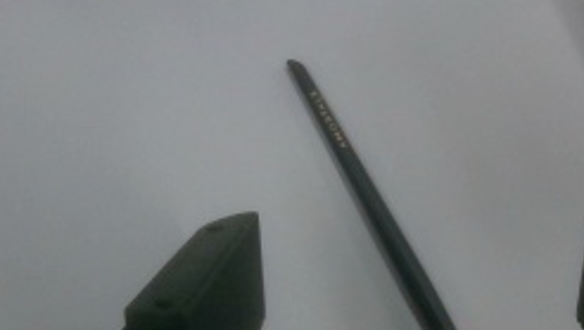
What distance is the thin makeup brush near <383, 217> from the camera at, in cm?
17
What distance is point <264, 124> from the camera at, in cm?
18
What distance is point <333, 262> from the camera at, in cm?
17
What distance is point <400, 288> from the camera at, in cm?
16
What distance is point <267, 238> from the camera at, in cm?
17
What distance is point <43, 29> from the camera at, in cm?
19
